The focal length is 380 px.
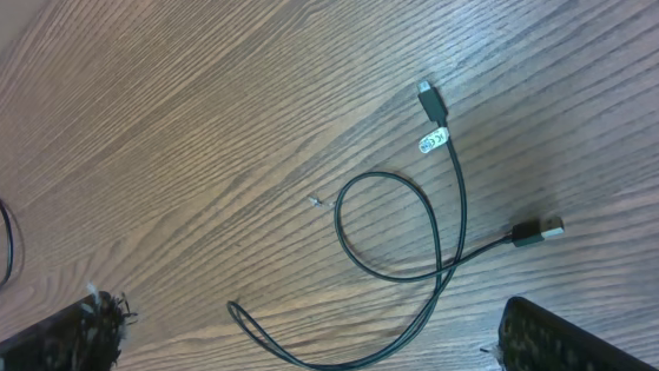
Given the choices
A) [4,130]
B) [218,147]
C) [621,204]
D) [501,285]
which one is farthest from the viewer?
[4,130]

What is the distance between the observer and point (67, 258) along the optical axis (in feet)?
1.45

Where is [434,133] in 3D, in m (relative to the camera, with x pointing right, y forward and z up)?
(0.073, 0.268, 0.036)

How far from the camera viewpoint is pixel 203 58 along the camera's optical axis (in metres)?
0.33

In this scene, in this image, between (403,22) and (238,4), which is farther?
(238,4)

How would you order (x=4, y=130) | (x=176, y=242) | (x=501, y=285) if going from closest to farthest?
(x=501, y=285)
(x=176, y=242)
(x=4, y=130)

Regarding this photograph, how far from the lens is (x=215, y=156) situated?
33.9cm

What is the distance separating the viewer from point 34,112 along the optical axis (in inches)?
16.42

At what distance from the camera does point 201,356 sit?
15.42 inches

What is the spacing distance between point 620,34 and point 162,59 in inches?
13.54

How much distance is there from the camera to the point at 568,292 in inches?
10.22

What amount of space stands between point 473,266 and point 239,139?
0.21m

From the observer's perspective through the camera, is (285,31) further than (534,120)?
Yes

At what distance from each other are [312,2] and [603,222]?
24.7cm

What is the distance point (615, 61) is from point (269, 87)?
232 mm

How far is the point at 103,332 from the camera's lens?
0.08 metres

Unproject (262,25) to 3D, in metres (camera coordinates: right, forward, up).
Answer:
(-0.054, 0.300, 0.128)

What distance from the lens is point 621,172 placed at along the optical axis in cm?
23.6

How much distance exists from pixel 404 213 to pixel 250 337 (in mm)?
195

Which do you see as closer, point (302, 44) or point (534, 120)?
point (534, 120)

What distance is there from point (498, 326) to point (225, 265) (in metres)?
0.23

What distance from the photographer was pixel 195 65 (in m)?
0.33

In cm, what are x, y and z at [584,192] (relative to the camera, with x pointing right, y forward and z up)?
(16.0, 24.5, -0.4)
